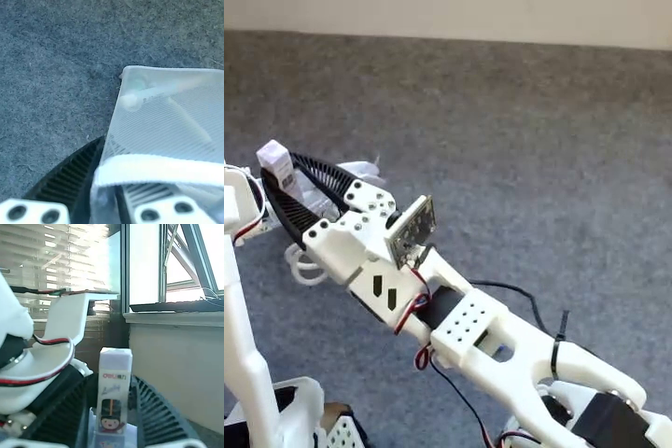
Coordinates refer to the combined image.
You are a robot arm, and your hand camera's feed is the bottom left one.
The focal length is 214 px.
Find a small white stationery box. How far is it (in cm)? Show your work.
Location: (114, 391)
Endpoints: (97, 399), (128, 401)
Size in the image = sqrt((128 - 97)^2 + (401 - 399)^2) = 31 px
Physical size: about 1.6 cm
Distance = focal length * physical size / size in the image = 214 * 1.6 / 31 = 11.0 cm
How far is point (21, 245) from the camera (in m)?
0.557
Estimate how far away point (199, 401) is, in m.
0.508
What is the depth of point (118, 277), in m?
0.716
